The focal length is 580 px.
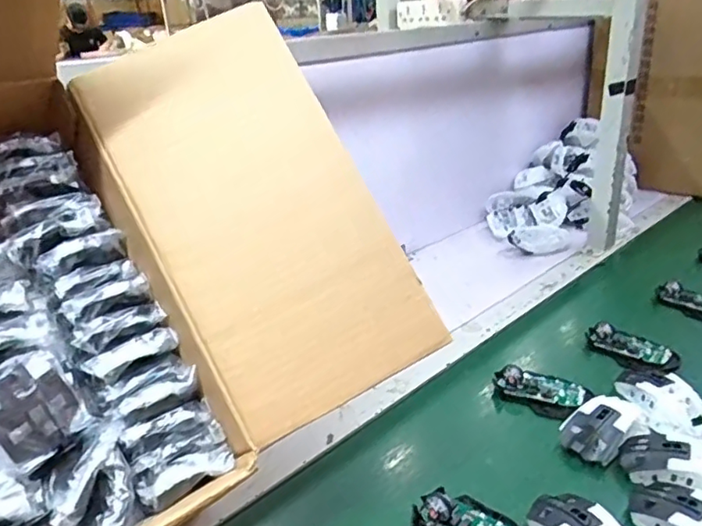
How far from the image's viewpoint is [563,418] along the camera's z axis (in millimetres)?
636

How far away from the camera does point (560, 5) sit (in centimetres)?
97.1

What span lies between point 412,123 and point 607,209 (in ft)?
1.592

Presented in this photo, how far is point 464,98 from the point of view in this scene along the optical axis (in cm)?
121.3

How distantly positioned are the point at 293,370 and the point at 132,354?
12.8 cm

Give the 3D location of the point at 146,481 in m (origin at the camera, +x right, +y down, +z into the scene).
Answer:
(-0.152, 0.163, 0.437)

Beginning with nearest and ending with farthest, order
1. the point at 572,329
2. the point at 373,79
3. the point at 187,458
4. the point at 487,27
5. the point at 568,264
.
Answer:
the point at 187,458 → the point at 572,329 → the point at 568,264 → the point at 487,27 → the point at 373,79

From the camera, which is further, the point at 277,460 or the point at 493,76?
the point at 493,76

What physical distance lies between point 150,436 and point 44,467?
0.233 feet

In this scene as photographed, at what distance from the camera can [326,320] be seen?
465 millimetres

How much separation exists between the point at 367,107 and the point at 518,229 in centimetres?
45.0

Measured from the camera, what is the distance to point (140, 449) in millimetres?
442

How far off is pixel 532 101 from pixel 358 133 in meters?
0.390

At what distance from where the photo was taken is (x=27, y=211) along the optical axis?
472 mm

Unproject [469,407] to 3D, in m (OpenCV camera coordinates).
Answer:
(0.142, 0.172, 0.679)

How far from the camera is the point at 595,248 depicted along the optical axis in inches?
40.04

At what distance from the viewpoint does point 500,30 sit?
3.615 ft

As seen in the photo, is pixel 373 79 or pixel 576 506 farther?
pixel 373 79

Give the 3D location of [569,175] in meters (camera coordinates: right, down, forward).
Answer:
(0.458, -0.182, 1.183)

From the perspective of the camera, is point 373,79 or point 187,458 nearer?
point 187,458

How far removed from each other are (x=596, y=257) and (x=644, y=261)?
26.2 cm

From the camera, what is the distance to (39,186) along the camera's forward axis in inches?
18.87

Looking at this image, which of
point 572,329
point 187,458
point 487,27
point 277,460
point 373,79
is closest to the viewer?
point 187,458
